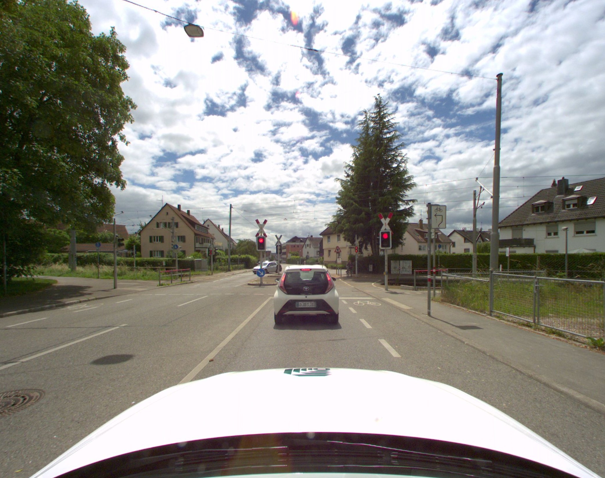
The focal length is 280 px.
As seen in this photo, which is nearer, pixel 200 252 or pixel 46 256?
pixel 46 256

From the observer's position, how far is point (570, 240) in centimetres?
3145

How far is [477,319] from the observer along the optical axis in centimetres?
689

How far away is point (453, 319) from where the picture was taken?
277 inches

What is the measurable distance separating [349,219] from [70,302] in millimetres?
22071

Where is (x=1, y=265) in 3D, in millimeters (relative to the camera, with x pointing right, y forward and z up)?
(-15765, 14803, -1422)

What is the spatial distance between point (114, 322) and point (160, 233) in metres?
53.8

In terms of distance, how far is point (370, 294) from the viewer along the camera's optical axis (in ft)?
43.1

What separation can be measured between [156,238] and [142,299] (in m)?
52.0

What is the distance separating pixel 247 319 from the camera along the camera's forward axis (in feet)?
24.3

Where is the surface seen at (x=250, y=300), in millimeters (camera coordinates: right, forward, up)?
(-2089, 11259, -2445)

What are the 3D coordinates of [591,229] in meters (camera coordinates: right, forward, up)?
(30.54, 30.01, 0.94)

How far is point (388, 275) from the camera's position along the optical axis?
27.3 metres

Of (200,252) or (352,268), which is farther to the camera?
(200,252)

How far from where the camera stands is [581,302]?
8535 mm

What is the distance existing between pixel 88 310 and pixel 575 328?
13.4m

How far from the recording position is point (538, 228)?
34.4m

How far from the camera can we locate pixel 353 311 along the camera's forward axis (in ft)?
28.0

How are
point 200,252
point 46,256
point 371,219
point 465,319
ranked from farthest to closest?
point 200,252
point 371,219
point 46,256
point 465,319

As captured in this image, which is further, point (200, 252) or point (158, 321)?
point (200, 252)

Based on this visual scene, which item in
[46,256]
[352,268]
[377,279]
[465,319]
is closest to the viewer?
[465,319]

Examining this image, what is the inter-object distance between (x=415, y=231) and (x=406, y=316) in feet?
192

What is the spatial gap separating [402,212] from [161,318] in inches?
964
